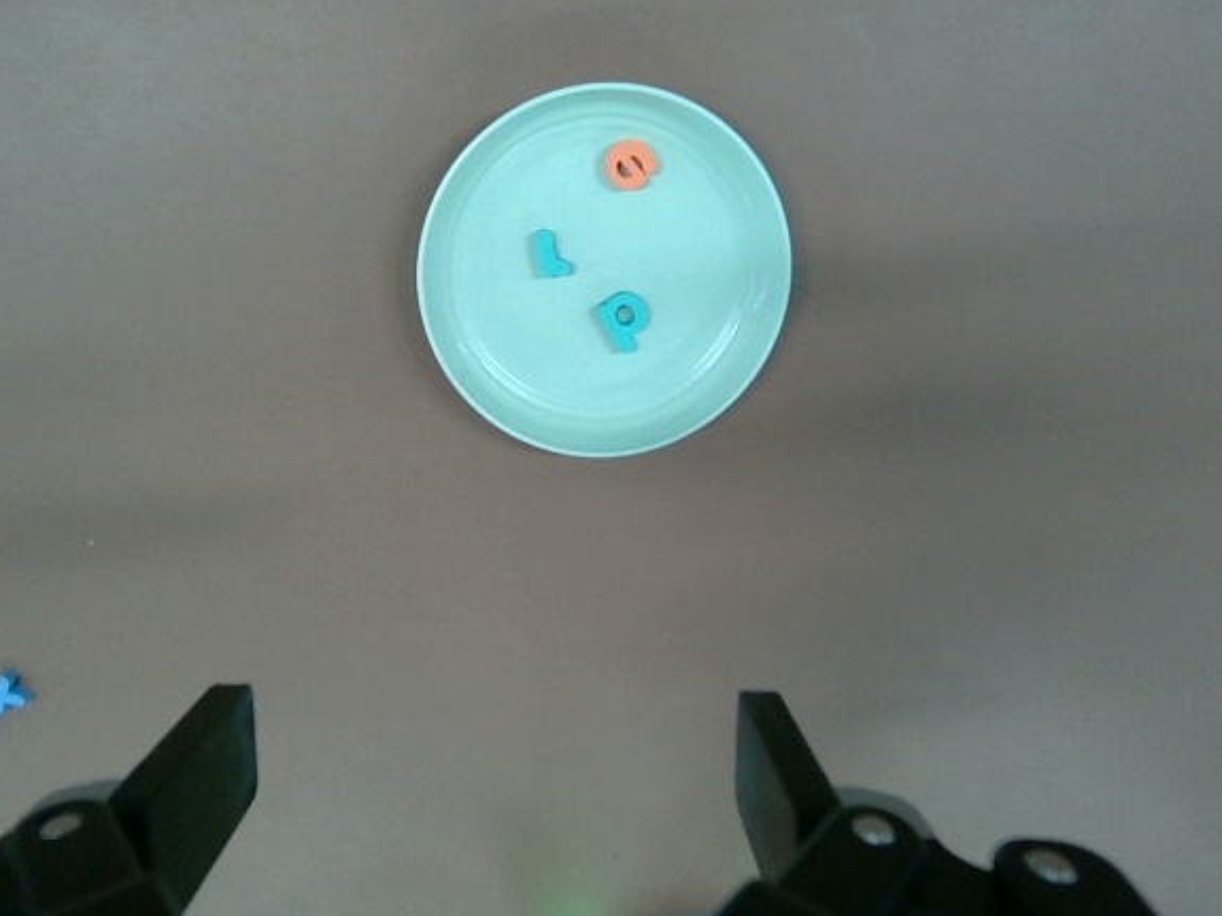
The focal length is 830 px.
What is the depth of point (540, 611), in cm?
52.5
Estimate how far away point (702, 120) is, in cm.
41.1
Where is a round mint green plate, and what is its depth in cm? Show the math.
Location: (536, 236)
Edges: (417, 269), (789, 269)
Size in pixels = 789 − 417 = 372 px
True size ≈ 19.7 cm
Distance = focal length × true size / size in pixels = 830 × 19.7 / 372 = 44.0 cm
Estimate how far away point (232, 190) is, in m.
0.435
